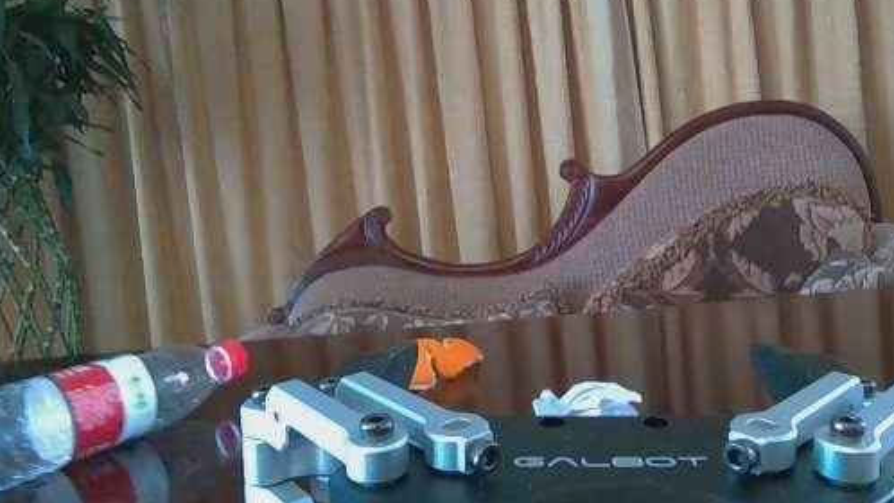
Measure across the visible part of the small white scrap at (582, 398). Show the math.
Physical size ≈ 6.7 cm
Edges: (537, 398), (641, 398)
Size in pixels = 641 − 537 = 104 px
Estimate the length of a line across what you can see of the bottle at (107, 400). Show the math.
Physical size ≈ 5.8 cm
Edges: (93, 363), (123, 440)
Size in pixels = √((123 − 93)² + (440 − 363)²) = 83 px
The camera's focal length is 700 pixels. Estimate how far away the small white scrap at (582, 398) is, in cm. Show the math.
Distance = focal length × physical size / size in pixels = 700 × 6.7 / 104 = 45.1 cm
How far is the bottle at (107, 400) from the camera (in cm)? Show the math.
Distance = focal length × physical size / size in pixels = 700 × 5.8 / 83 = 48.9 cm
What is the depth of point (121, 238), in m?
2.579
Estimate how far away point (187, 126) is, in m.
2.564
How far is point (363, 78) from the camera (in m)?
2.509
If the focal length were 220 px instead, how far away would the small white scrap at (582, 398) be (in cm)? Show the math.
Distance = focal length × physical size / size in pixels = 220 × 6.7 / 104 = 14.2 cm
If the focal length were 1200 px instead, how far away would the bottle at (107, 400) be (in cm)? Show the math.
Distance = focal length × physical size / size in pixels = 1200 × 5.8 / 83 = 83.9 cm
